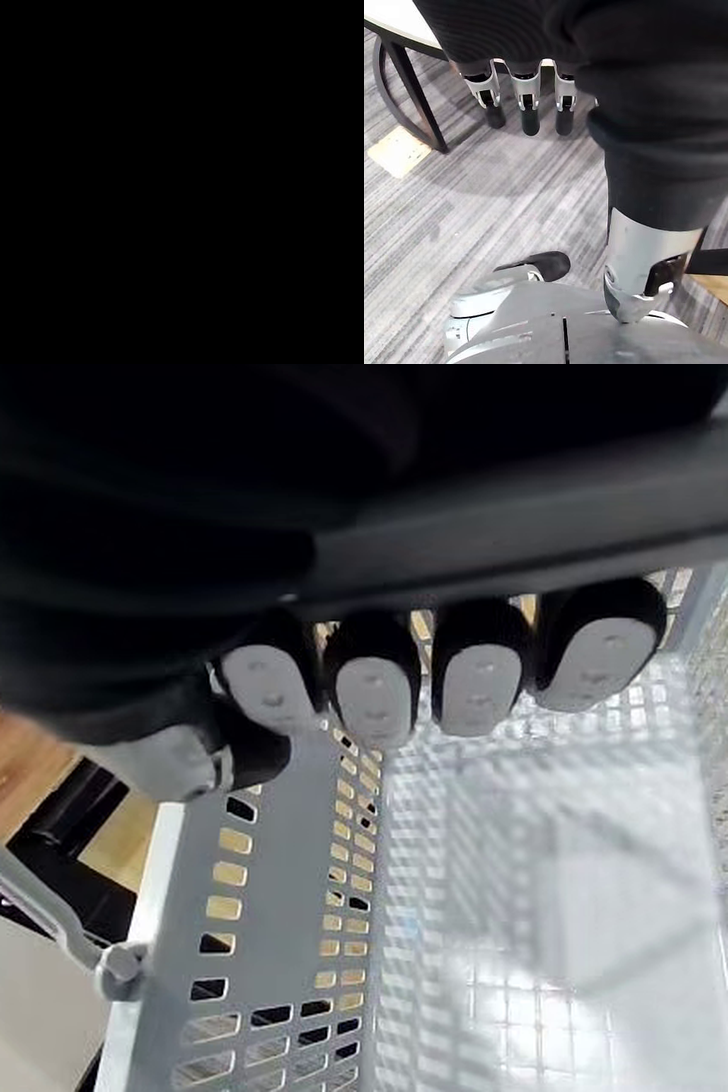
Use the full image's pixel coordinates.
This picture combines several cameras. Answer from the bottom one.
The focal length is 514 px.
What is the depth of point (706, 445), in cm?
5.2
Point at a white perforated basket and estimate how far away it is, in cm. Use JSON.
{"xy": [266, 1004], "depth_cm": 22.7}
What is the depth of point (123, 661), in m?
0.063
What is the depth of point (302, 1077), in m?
0.254
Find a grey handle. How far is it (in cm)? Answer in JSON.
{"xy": [723, 484], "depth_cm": 5.3}
